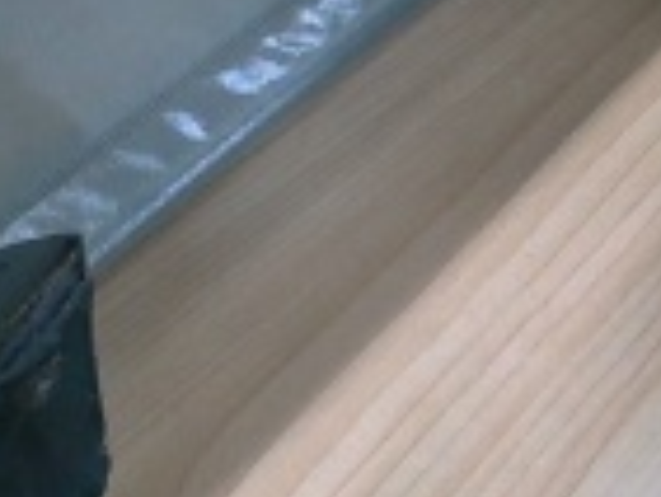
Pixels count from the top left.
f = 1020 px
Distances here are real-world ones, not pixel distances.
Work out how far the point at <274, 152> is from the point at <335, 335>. About 5 centimetres
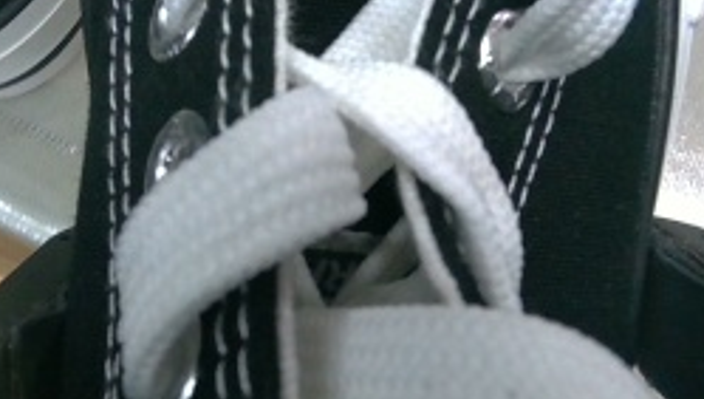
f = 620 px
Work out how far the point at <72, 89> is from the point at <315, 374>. About 15 centimetres
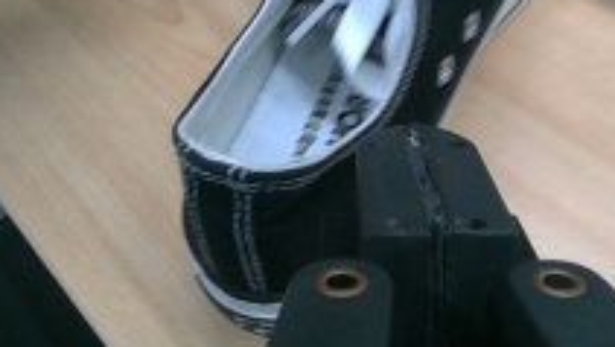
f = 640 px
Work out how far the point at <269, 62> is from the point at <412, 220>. About 12 centimetres
